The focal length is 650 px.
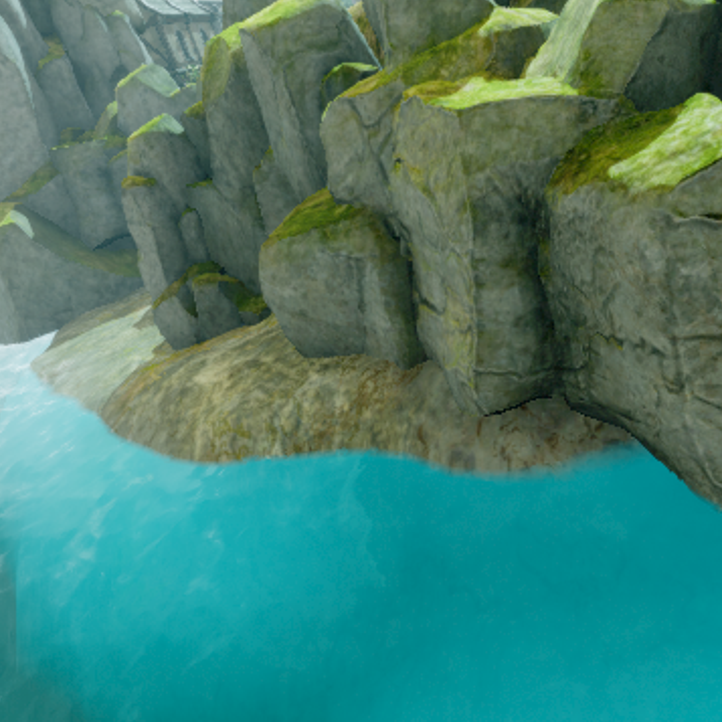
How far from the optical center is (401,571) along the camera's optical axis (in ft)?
35.3

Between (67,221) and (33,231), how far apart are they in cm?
225

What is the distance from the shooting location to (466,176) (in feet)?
28.8

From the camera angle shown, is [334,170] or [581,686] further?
[334,170]

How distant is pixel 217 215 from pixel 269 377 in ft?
21.8

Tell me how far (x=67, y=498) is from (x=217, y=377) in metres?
5.71

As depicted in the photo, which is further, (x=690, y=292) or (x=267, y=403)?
(x=267, y=403)

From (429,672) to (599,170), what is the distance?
7307mm

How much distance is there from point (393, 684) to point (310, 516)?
3595 mm

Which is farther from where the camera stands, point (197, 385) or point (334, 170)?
point (197, 385)

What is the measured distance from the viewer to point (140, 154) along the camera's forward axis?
1918 centimetres

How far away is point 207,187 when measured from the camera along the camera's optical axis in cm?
1868

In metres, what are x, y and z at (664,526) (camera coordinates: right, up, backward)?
(4.12, -2.26, -8.33)

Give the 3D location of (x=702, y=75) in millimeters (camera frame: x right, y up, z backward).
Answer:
(4410, 3595, -8591)

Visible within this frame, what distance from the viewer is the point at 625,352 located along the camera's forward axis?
7.87m

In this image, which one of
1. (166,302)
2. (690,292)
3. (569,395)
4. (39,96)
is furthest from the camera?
(39,96)

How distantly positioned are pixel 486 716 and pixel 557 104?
26.0ft

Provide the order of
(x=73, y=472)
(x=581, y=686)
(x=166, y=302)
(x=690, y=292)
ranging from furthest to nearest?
(x=166, y=302)
(x=73, y=472)
(x=581, y=686)
(x=690, y=292)

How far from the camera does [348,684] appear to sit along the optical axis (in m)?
10.6

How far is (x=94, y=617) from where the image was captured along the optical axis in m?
13.8

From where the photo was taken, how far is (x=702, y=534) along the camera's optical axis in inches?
320

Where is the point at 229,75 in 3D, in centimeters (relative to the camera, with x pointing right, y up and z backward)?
(-307, 665, -1663)

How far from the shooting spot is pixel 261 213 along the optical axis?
17094mm
